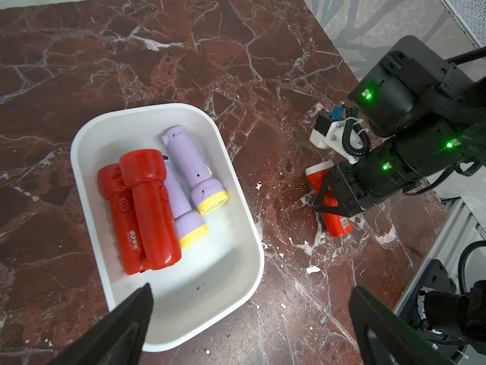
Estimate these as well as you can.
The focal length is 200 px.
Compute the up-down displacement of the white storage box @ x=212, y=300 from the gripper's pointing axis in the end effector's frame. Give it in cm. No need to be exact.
Down: 15cm

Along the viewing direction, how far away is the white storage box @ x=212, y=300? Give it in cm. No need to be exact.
26cm

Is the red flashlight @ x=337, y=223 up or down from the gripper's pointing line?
Down

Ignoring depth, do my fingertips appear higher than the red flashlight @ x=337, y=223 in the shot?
Nope

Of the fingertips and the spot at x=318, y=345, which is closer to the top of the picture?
The fingertips

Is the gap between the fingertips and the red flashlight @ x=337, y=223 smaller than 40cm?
Yep

